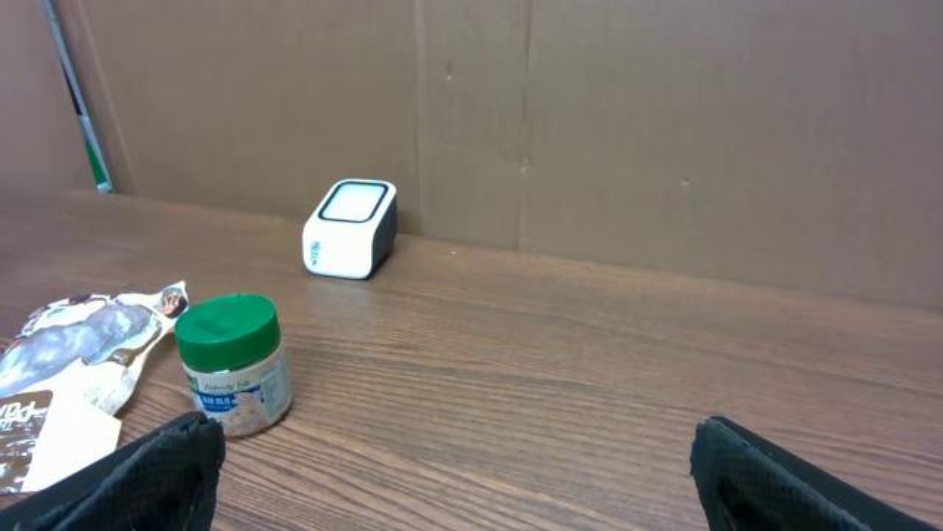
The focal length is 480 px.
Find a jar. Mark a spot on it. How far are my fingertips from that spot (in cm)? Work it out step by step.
Where the fingertips would meet: at (466, 439), depth ≈ 9.5 cm
Jar: at (233, 356), depth ≈ 31.1 cm
Ahead = object depth − fingertip depth = 31.1 − 9.5 = 21.6 cm
Right of the fingertips ≈ -15.2 cm
Down from the fingertips ≈ 2.6 cm
Straight-line distance = √(ahead² + right² + down²) = √(21.6² + (-15.2)² + 2.6²) = 26.5 cm
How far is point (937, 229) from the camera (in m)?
0.48
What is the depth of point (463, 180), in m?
0.65
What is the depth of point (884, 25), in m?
0.44
